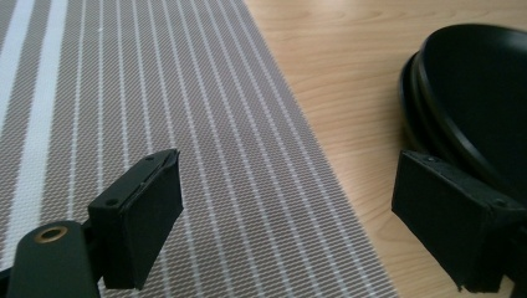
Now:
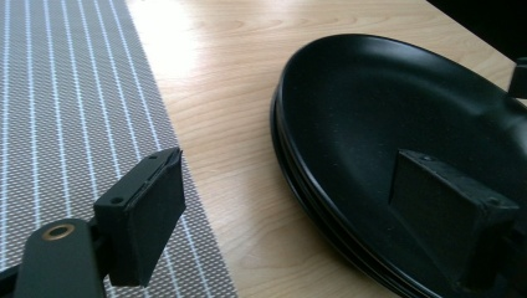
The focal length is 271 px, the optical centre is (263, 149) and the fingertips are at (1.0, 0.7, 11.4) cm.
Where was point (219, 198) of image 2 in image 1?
[350, 173]
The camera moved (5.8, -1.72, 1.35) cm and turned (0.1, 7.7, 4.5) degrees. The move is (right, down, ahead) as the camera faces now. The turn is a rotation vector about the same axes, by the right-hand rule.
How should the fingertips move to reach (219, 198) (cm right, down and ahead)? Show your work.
In image 1: (350, 173)
Lens distortion: small
With the camera's turn undone = (350, 173) rotated by (-0.1, -7.7, -4.5) degrees = (313, 167)
Shift in x = 313 − 219 = 94 px
Pixels from centre = 313 − 263 = 50 px
Depth = (focal length × move right − pixels from centre × move ahead) / shift = (271 × 5.8 − 50 × 1.35) / 94 = (1571.8 − 67.5) / 94 = 1504.3 / 94 = 16.0 cm
Right of the camera = (x − centre x) × depth / focal length = (219 − 263) × 16.0 / 271 = -2.6 cm
Down from the camera = (y − centre y) × depth / focal length = (198 − 149) × 16.0 / 271 = 2.9 cm
From the fingertips = (right, down, depth) − fingertips = (-2.6, 2.9, 16.0) − (1.0, 0.7, 11.4) = (-3.6, 2.2, 4.6) cm
Between the fingers? no
